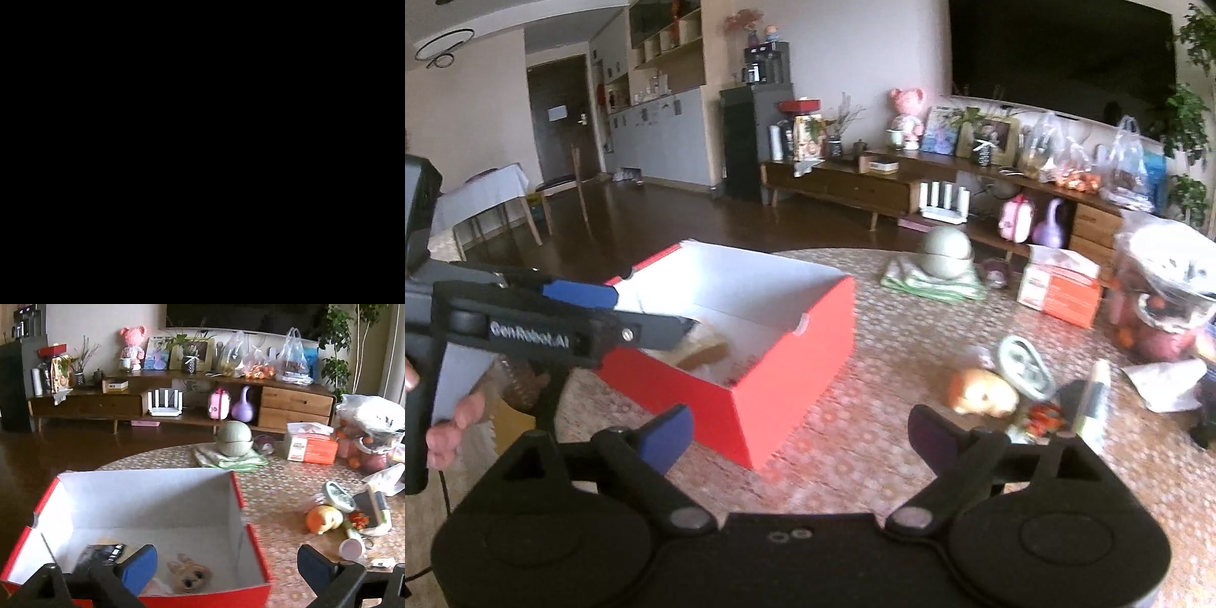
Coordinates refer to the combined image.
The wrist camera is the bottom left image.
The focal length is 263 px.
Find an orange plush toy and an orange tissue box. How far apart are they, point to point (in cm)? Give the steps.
Orange plush toy: pixel (323, 519), depth ~ 40.8 cm
Orange tissue box: pixel (313, 449), depth ~ 64.5 cm
Gap across the image ~ 16.1 cm
Depth gap = 64.5 - 40.8 = 23.7 cm
Distance = sqrt(gap across the image**2 + depth gap**2) = sqrt(16.1**2 + 23.7**2) = 28.7 cm
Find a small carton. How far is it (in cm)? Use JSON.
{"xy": [375, 511], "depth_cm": 43.4}
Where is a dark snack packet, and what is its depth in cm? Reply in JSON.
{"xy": [99, 555], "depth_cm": 28.4}
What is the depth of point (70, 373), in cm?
185.7
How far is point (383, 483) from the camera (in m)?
0.59
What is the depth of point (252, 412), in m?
1.76
